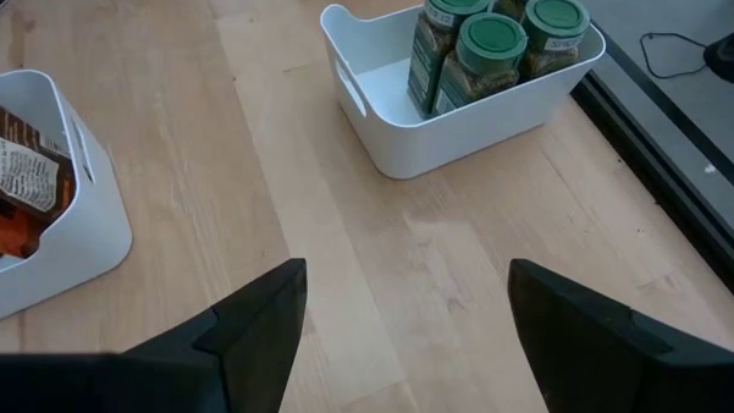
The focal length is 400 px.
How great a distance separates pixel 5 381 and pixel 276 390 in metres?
0.05

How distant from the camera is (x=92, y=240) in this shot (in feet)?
0.84

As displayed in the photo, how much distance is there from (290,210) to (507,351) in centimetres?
19.2

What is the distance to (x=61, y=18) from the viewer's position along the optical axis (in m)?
0.42

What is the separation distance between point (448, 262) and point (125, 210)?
26.0 centimetres

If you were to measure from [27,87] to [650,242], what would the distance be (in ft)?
1.58

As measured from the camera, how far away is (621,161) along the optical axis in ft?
1.14

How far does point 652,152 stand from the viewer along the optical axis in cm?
33.1

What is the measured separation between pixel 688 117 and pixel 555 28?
1645 millimetres

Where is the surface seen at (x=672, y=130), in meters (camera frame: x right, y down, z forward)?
(1.139, -0.285, 1.445)

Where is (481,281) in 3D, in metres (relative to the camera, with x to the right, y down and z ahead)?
(0.086, 0.056, 0.294)

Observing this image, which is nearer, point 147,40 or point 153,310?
point 153,310

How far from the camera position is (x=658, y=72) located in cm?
158.0

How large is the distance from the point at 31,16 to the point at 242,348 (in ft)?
1.77

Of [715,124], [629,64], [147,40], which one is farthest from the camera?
[629,64]

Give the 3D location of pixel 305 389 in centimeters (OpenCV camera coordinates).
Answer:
(-4.0, 12.0, 25.9)

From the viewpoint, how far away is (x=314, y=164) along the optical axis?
341mm

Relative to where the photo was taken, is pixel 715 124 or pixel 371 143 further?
pixel 715 124

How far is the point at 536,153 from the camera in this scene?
0.35 m

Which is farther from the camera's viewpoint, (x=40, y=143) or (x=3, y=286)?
(x=40, y=143)

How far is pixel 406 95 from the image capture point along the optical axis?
1.215ft

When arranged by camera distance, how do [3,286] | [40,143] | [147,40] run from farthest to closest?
1. [147,40]
2. [40,143]
3. [3,286]

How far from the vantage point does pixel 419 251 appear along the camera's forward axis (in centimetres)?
30.5
